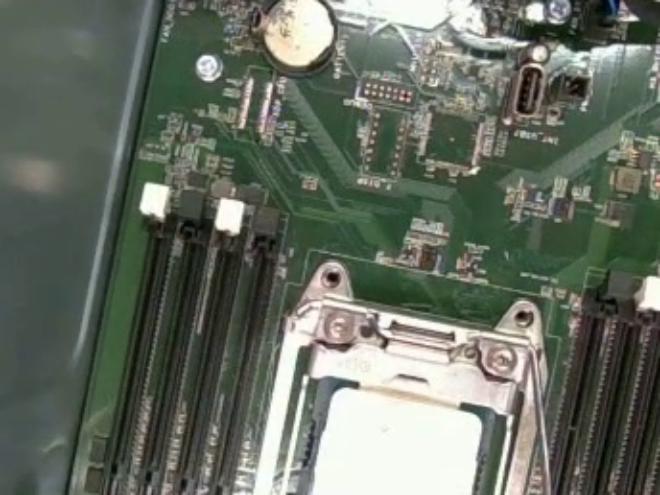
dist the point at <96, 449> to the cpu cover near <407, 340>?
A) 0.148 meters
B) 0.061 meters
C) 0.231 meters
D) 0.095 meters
D
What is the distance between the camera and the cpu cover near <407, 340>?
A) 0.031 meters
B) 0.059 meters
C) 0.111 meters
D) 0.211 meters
D
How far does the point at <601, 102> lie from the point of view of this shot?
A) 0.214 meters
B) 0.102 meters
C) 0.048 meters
A
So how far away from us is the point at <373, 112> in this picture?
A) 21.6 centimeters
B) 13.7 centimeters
A
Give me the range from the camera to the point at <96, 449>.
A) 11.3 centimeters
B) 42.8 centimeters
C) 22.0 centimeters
C
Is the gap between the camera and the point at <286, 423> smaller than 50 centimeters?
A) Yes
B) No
A
